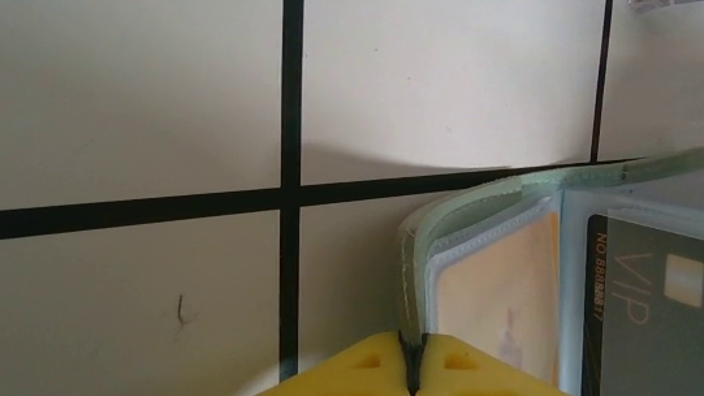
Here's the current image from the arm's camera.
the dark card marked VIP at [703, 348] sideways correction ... right 7 cm
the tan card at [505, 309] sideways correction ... right 2 cm
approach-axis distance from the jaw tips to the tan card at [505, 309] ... 3 cm
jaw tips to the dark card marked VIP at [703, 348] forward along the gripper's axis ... 2 cm
